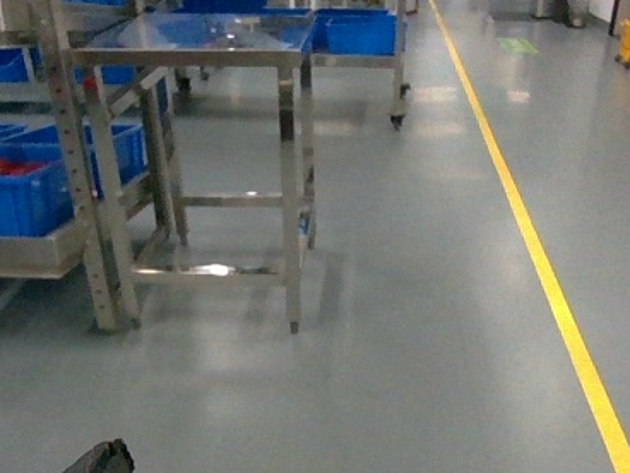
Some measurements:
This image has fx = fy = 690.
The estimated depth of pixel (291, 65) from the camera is 65 in.
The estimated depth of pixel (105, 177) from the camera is 70 in.
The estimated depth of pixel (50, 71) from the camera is 64 in.
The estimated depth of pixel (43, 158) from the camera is 83 in.
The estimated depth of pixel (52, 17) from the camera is 63 in.
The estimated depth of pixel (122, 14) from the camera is 86 in.
